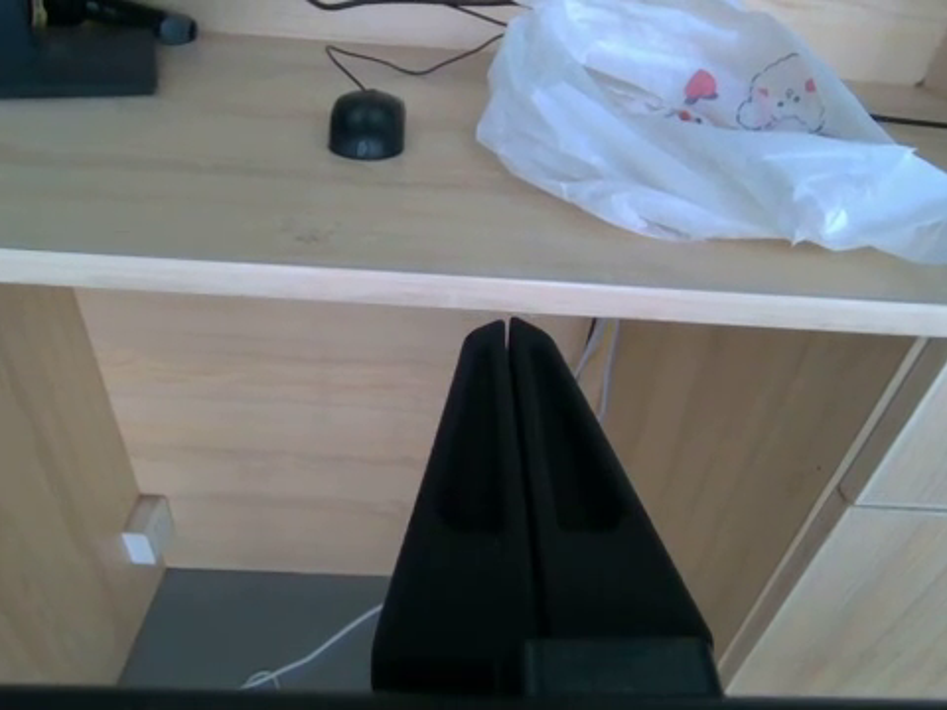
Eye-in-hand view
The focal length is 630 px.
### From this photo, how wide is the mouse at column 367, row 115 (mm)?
Around 50 mm, I'd say.

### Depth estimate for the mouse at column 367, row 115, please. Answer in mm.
Depth: 420 mm.

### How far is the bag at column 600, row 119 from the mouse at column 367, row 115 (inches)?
Close to 6.2 in.

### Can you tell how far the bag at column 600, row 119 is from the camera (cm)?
Depth: 35.1 cm.

